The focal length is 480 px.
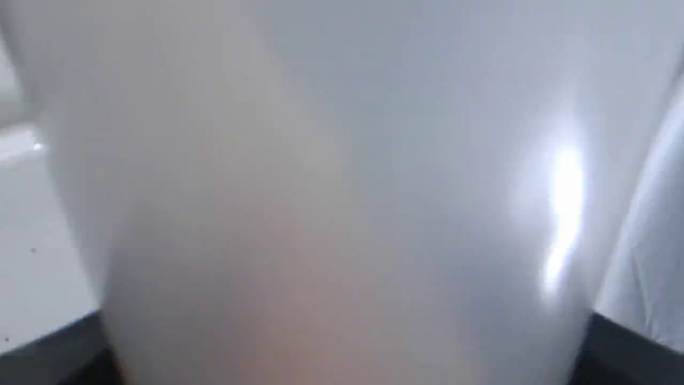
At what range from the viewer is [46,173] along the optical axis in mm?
278

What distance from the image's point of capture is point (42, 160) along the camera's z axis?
27.7 cm

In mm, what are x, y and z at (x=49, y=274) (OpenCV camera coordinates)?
(-163, 52, 268)

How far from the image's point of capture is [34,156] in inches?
10.78

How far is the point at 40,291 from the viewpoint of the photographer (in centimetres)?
26.2

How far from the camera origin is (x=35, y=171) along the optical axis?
0.27 m

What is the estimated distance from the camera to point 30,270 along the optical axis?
10.24 inches

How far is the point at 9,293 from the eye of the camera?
0.820 ft

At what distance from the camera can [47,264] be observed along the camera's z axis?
26.8 cm

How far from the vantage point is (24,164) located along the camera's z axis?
0.883 feet
